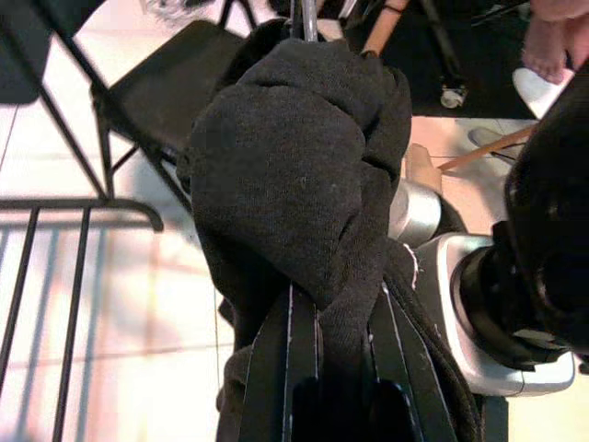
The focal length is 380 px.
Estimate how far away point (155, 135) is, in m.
0.662
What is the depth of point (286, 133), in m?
0.089
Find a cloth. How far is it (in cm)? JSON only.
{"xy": [291, 160], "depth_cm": 8.7}
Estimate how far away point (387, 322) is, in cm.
7.5
